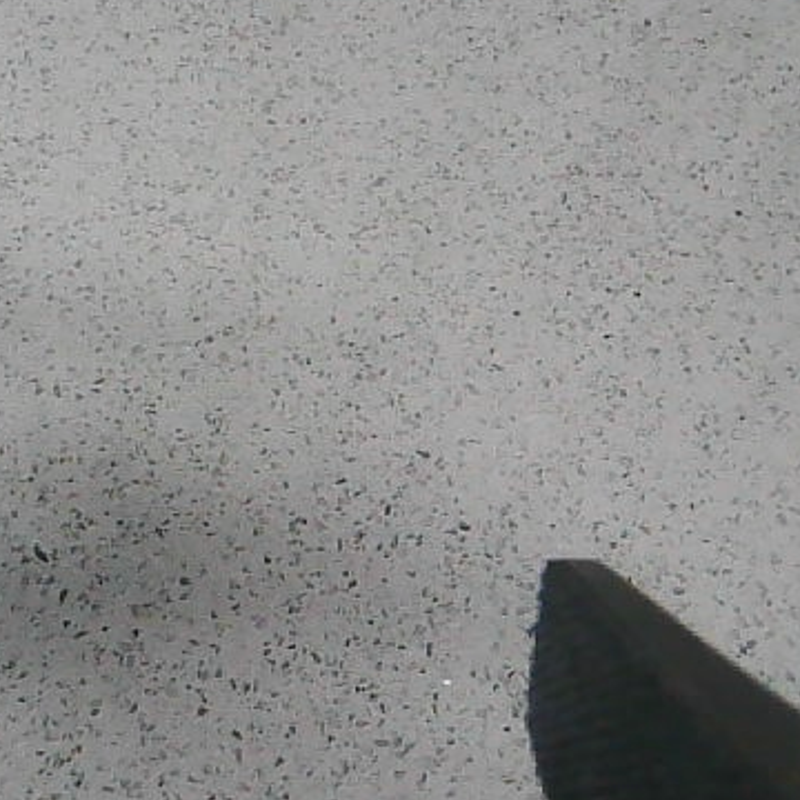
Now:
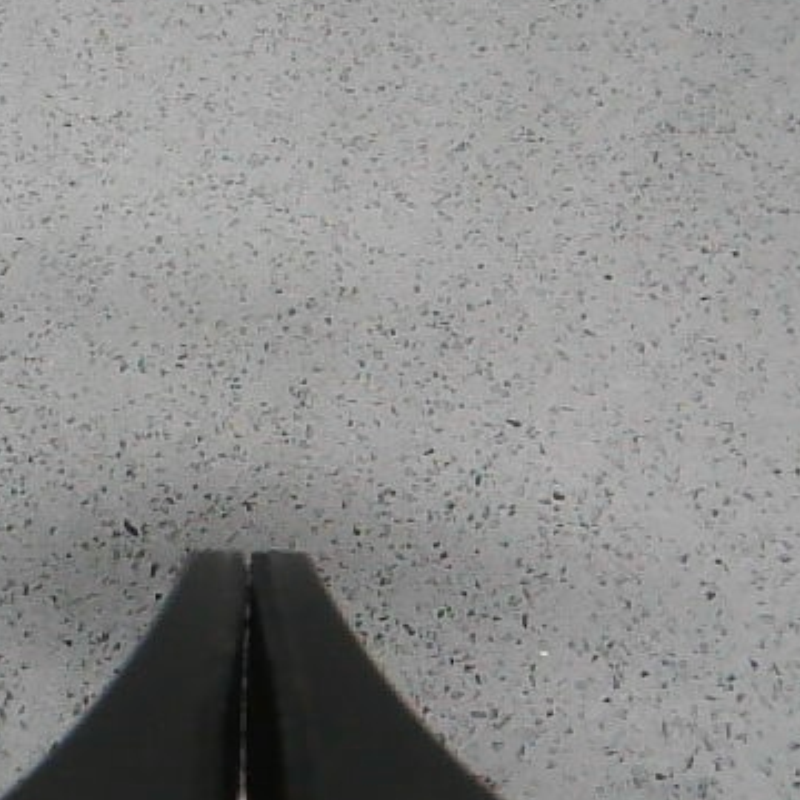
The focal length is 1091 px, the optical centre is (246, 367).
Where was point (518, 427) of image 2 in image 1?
[428, 459]
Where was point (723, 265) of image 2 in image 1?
[625, 304]
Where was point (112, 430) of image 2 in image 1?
[24, 454]
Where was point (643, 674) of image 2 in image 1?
hidden
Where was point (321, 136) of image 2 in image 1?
[242, 166]
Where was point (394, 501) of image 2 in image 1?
[305, 529]
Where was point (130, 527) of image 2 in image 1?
[39, 553]
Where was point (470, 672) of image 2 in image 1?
[374, 700]
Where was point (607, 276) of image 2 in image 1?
[516, 312]
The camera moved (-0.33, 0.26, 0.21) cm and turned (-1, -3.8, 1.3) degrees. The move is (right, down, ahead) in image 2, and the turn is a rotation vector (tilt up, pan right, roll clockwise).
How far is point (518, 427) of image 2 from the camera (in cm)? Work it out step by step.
In image 1: (428, 459)
Lens distortion: small
Corrected for the turn = (428, 459) rotated by (1, 3.8, -1.3) degrees = (505, 436)
Parallax in x = 505 - 518 = -13 px
Pixels from centre = 505 - 246 = 259 px
Depth = (focal length * move right - pixels from centre * move ahead) / parallax = (1091 * (-0.33) - 259 * 0.21) / (-13) = (-360.03 - 54.39) / (-13) = -414.42 / (-13) = 31.9 cm
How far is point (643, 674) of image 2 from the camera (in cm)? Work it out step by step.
In image 1: hidden, so can't triangulate
Estimated depth ≈ 28.1 cm
